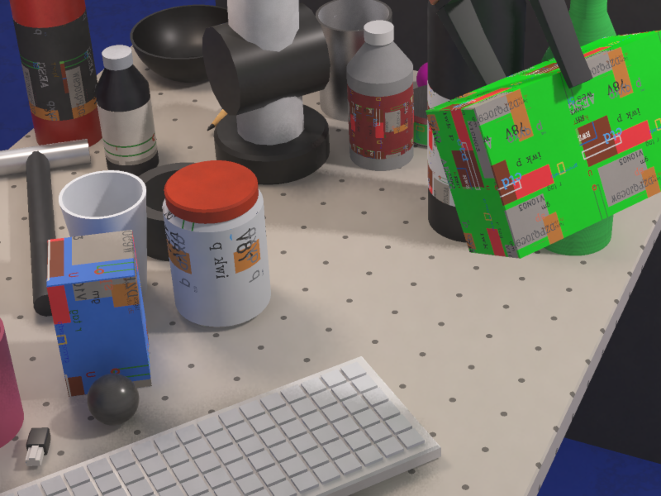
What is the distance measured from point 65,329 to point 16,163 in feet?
1.218

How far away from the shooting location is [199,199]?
1.200 m

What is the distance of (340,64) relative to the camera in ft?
4.948

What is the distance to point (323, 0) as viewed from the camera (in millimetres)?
1835

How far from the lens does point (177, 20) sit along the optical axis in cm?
168.6

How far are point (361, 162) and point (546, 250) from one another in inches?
9.24

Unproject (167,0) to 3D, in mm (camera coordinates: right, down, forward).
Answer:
(-390, -591, 3344)

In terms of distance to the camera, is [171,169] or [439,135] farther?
[171,169]

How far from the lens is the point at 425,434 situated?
1.121 metres

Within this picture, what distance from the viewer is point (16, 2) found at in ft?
4.678

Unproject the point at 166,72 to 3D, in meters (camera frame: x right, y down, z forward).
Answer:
(-0.187, -0.200, 1.598)

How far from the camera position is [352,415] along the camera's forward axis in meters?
1.142

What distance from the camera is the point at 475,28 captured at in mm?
1022

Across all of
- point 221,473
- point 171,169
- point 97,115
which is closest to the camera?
point 221,473

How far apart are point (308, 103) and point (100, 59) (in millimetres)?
1629

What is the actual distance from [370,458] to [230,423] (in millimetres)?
121

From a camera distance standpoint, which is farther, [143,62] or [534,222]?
[143,62]

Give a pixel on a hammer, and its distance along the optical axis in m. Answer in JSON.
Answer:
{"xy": [42, 201], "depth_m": 1.398}
